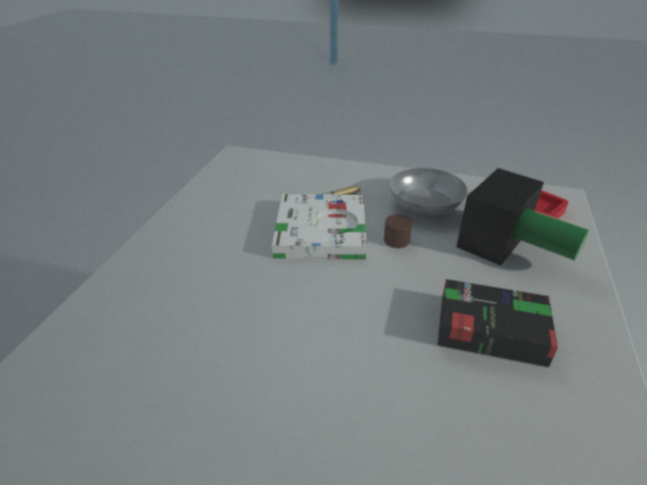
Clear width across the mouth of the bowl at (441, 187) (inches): 3.6 in
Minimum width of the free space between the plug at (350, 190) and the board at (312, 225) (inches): 0.4 in
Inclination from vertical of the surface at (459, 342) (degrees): 0°
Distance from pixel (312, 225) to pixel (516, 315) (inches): 9.1 in
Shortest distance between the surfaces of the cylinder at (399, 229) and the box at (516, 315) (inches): 3.4 in
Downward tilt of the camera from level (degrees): 37°
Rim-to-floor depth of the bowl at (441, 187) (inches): 0.9 in
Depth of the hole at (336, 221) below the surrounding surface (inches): 0.3 in
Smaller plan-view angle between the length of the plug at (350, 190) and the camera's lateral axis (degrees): 26°
